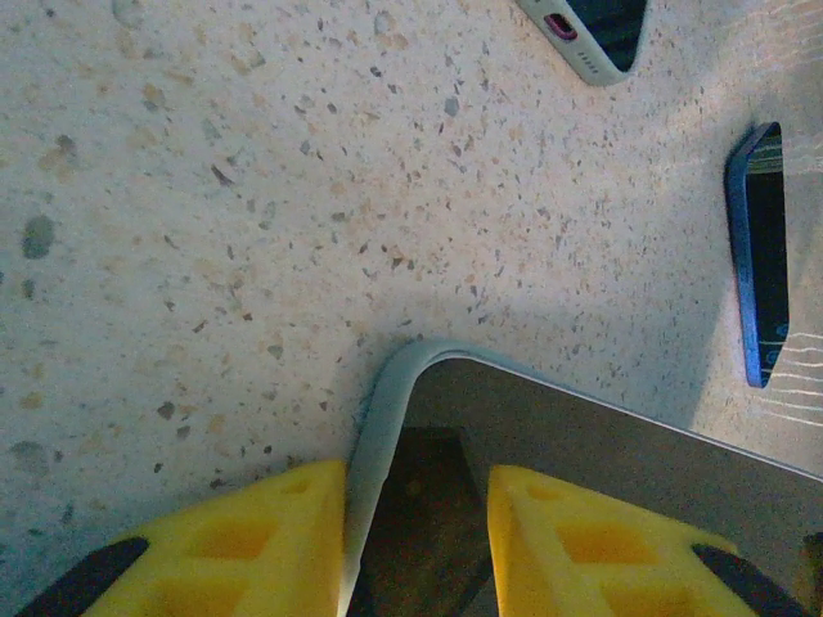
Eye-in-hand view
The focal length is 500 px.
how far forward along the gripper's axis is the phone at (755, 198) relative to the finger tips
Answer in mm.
193
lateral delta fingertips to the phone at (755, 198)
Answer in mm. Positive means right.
175
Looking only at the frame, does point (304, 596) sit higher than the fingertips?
no
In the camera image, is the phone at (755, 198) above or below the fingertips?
above
